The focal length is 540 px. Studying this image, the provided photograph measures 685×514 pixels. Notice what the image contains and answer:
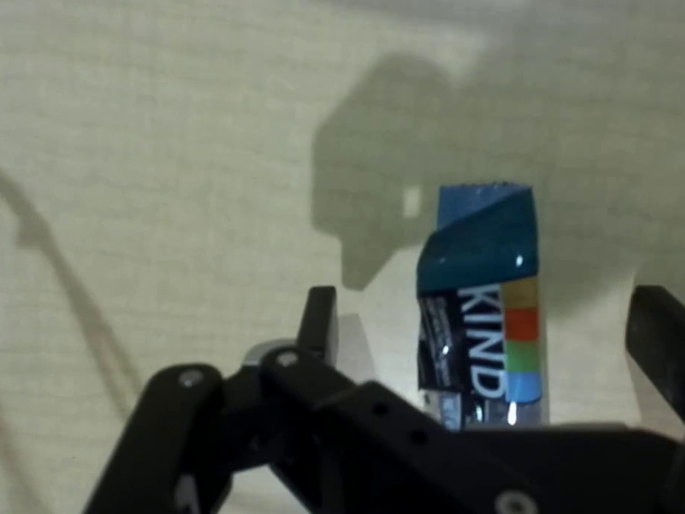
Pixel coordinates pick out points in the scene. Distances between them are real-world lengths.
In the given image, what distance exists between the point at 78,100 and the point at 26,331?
3.66 inches

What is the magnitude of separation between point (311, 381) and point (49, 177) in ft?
0.485

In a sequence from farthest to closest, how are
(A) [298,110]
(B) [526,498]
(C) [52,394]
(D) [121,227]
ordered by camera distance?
1. (C) [52,394]
2. (D) [121,227]
3. (A) [298,110]
4. (B) [526,498]

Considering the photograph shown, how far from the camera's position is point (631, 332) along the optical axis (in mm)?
155

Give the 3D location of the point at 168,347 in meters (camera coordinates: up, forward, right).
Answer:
(-0.033, 0.206, -0.064)

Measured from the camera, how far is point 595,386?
0.167 m

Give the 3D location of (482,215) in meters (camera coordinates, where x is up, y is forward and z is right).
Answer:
(0.012, 0.151, 0.040)

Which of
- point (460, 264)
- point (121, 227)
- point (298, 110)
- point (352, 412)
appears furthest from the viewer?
point (121, 227)

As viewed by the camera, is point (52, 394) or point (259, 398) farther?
point (52, 394)

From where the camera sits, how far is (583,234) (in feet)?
0.521

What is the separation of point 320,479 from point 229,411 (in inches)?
0.92

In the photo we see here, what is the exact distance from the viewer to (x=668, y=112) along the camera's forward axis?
14.6 cm

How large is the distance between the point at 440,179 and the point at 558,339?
0.063m

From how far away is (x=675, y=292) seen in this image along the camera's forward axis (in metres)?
0.155

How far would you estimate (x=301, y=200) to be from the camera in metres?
0.181

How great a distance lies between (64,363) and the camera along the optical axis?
0.723 feet

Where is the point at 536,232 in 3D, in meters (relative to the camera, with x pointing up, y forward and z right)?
(0.007, 0.147, 0.054)

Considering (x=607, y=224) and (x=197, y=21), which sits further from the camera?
(x=197, y=21)

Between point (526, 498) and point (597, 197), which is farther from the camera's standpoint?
point (597, 197)

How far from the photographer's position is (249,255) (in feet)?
0.624

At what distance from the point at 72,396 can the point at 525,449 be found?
0.632 feet

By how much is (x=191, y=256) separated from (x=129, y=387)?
60 millimetres

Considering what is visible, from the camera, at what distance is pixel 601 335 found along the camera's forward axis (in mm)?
163
